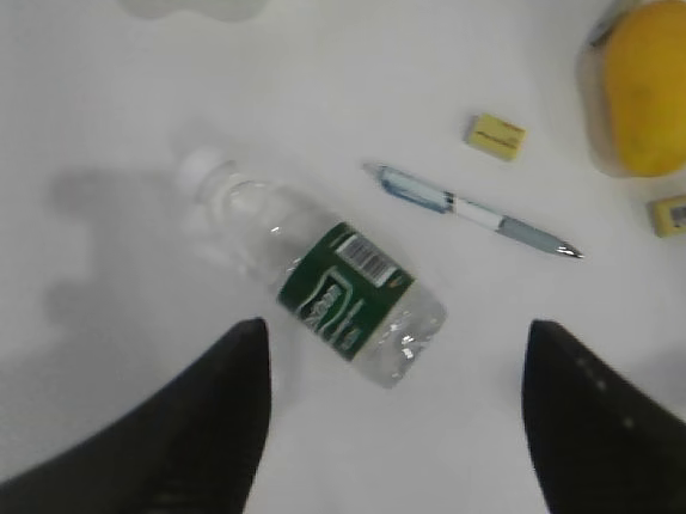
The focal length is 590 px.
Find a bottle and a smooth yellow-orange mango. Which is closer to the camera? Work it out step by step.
Bottle: pixel (323, 269), depth: about 30.9 cm
Smooth yellow-orange mango: pixel (660, 53), depth: about 35.3 cm
Comparison: 30.9 < 35.3
Closer to the camera: bottle
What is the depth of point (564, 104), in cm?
39.7
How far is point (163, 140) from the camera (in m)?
0.384
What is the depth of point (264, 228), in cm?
37.1
